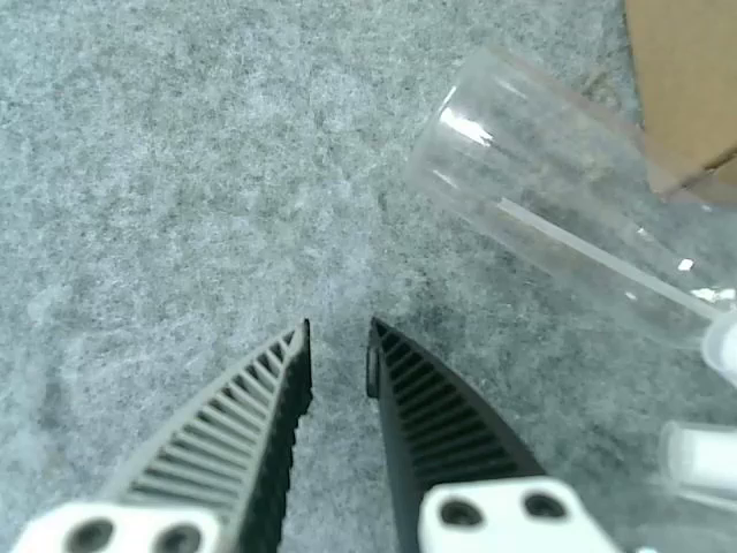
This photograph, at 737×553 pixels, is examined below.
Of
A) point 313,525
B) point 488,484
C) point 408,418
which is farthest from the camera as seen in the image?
point 313,525

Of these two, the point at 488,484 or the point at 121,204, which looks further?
the point at 121,204

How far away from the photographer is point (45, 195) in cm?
19.3

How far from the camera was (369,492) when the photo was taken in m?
0.160

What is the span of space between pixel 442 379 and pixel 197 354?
0.098 meters

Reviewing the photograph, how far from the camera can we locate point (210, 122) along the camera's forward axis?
20.0 cm

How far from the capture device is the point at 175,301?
18.2cm

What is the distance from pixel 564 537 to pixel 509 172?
137 mm

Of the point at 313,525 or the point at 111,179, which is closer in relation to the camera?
the point at 313,525

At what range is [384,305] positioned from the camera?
0.180 metres

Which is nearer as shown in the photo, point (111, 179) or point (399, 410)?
point (399, 410)

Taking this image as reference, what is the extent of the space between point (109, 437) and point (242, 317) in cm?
5.7

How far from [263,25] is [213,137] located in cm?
5.1

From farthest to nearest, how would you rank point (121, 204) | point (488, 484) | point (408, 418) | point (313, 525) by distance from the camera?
point (121, 204) → point (313, 525) → point (408, 418) → point (488, 484)

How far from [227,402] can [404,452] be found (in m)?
0.037

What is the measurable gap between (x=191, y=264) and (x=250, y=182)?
3.7cm

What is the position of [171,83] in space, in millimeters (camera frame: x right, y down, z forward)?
(-75, -76, 200)

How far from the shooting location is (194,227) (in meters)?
0.189

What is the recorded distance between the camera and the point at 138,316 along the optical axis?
0.181 m

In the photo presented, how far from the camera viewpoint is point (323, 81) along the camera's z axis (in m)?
0.204

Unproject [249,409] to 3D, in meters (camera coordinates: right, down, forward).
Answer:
(-0.024, 0.026, 0.105)

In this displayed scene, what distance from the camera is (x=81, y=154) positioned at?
0.197 m

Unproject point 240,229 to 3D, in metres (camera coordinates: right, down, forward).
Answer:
(-0.046, -0.019, 0.188)
